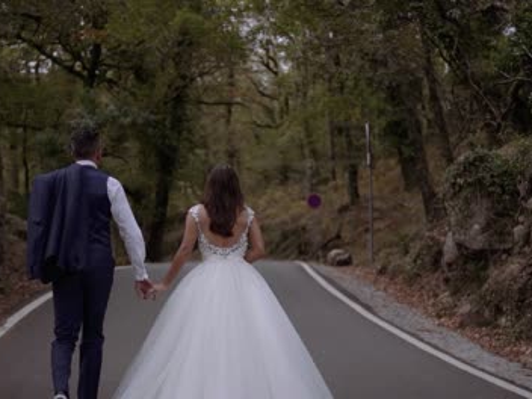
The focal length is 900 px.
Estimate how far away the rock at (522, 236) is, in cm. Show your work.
Opposite edges: (520, 223), (520, 247)
Real size ≈ 33.9 cm
Size in pixels = 247 - 223 = 24 px
Depth = focal length · real size / size in pixels = 900 · 33.9 / 24 = 1271.2 cm
